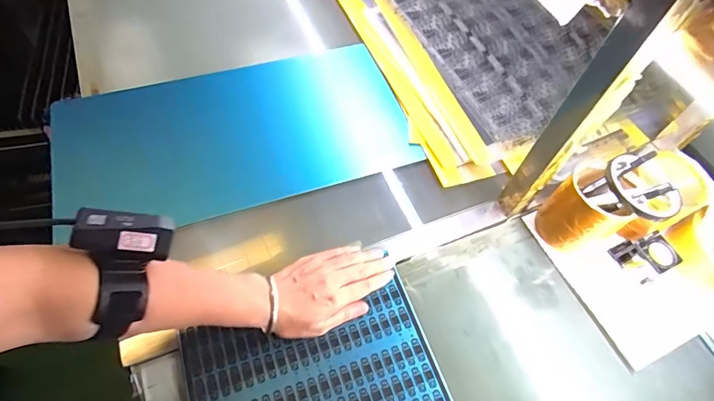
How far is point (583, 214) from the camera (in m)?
0.476
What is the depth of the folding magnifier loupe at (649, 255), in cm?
50.9
